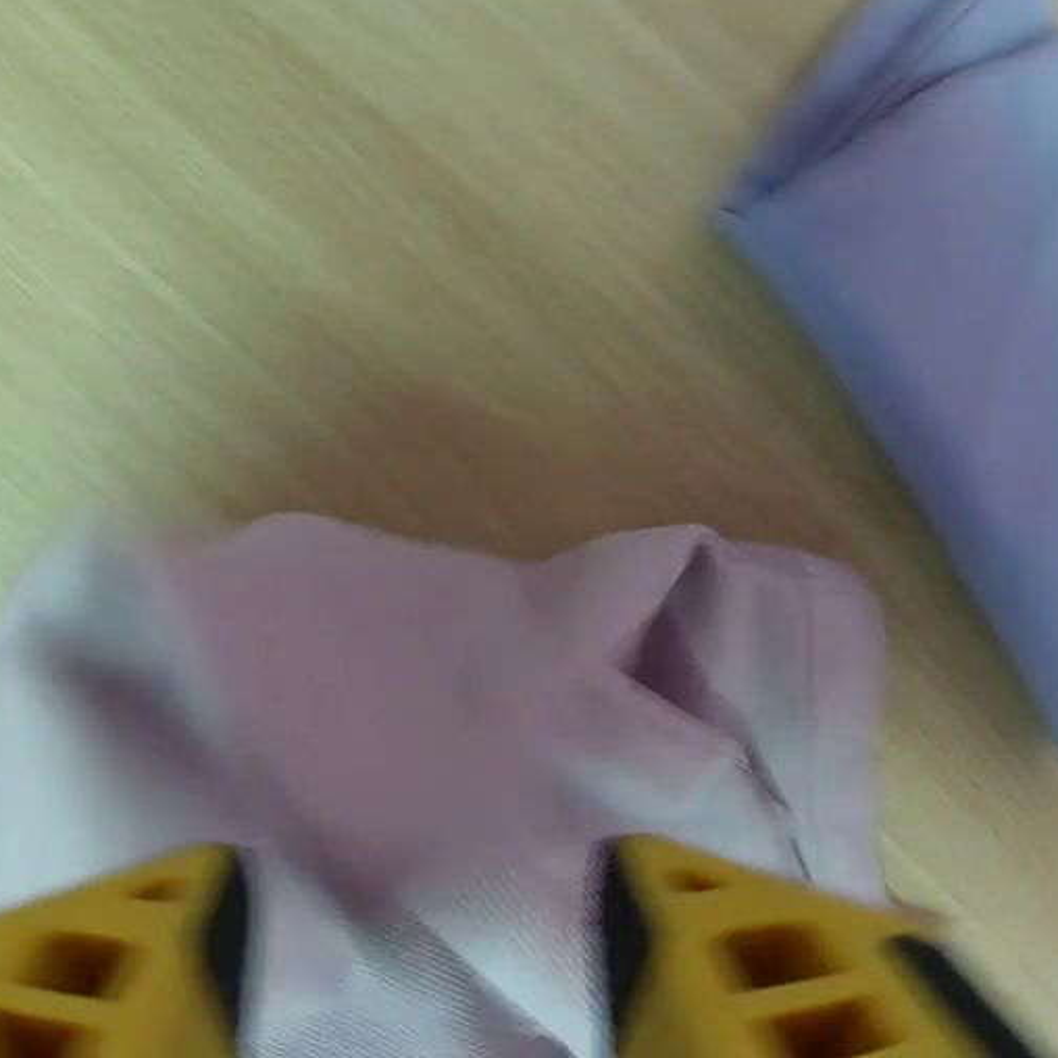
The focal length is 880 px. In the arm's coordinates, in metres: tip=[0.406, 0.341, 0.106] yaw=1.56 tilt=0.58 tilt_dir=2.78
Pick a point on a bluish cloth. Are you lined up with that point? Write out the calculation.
Bluish cloth: pixel (954, 207)
Where the gripper would land: (331, 706)
Gap right in the image ~ 0.159 m
Gap up in the image ~ 0.118 m
Image right, in the arm's axes = (cos(yaw), sin(yaw)) = (cos(1.56), sin(1.56)) = (0.011, 1.000)
Image up, in the arm's axes = (-sin(yaw), cos(yaw)) = (-1.000, 0.011)
Move = gap right * image right + gap up * image up = 0.159 * (0.011, 1.000) + 0.118 * (-1.000, 0.011) = (-0.116, 0.160) m
Target = tip + move = (0.406, 0.341) + (-0.116, 0.160) = (0.290, 0.501) m
Length of the move = sqrt((-0.116)**2 + 0.160**2) = 0.198 m
Lined up (within 0.02 m)? 0.198 >= 0.02, so no
